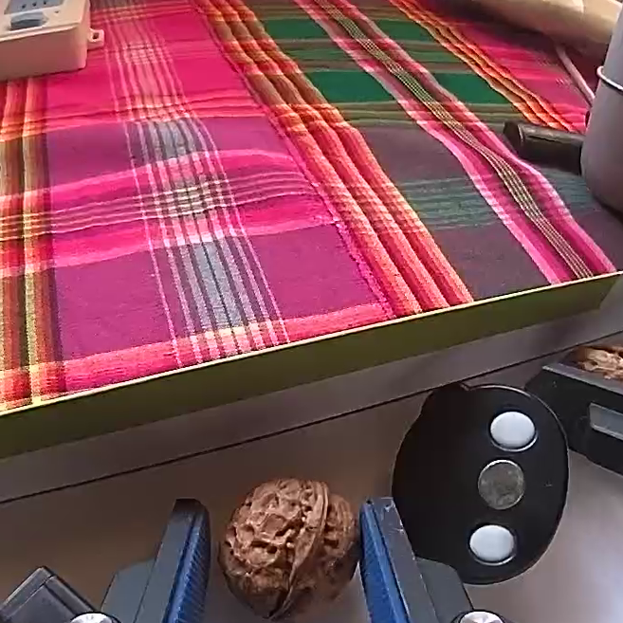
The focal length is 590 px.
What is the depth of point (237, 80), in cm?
26.2
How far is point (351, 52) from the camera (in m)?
0.296
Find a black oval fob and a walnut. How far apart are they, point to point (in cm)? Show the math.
Black oval fob: pixel (483, 483), depth ~ 12.3 cm
Walnut: pixel (288, 546), depth ~ 10.7 cm
Offset in the image plane ~ 4.4 cm
Depth offset = 12.3 - 10.7 = 1.6 cm
Straight-line distance = sqrt(offset in the image plane**2 + depth offset**2) = sqrt(4.4**2 + 1.6**2) = 4.7 cm
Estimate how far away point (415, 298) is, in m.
0.183
